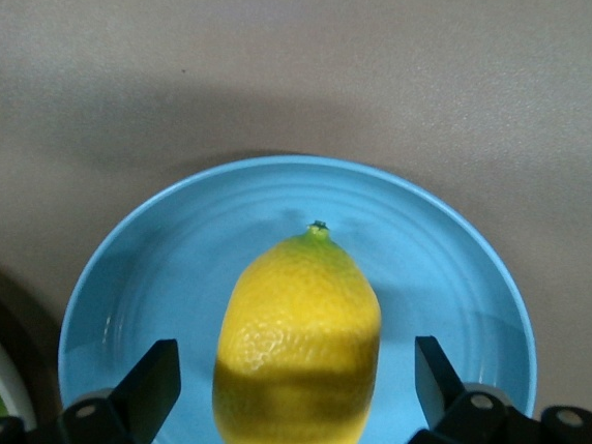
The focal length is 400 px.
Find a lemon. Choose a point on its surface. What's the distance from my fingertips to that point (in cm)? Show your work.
Where the fingertips would meet: pixel (297, 343), depth ≈ 16.4 cm
Lemon: pixel (298, 334), depth ≈ 12.2 cm
Ahead = object depth − fingertip depth = 12.2 − 16.4 = -4.2 cm
Right of the fingertips ≈ 0.3 cm
Down from the fingertips ≈ -1.8 cm
Distance = √(ahead² + right² + down²) = √((-4.2)² + 0.3² + (-1.8)²) = 4.6 cm
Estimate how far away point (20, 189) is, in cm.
17.5
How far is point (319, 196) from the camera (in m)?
0.161
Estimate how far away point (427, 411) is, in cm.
13.1
